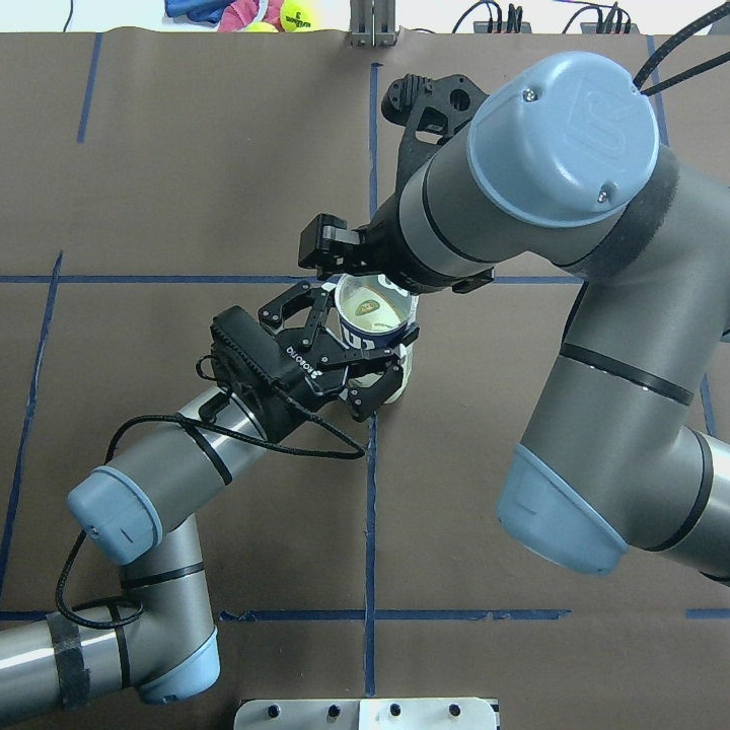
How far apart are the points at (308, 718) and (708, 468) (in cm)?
50.7
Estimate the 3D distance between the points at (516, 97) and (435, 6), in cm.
101.3
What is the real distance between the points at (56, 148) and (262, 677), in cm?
73.6
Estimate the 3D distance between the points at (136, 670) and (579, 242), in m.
0.518
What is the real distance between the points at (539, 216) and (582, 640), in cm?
57.2
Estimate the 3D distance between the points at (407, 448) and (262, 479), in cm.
16.9
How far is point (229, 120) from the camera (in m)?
0.982
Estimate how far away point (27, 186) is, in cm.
93.8
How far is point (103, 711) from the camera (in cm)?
71.5
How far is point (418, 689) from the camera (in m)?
0.730
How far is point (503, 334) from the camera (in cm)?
87.1
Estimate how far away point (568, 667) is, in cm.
73.9
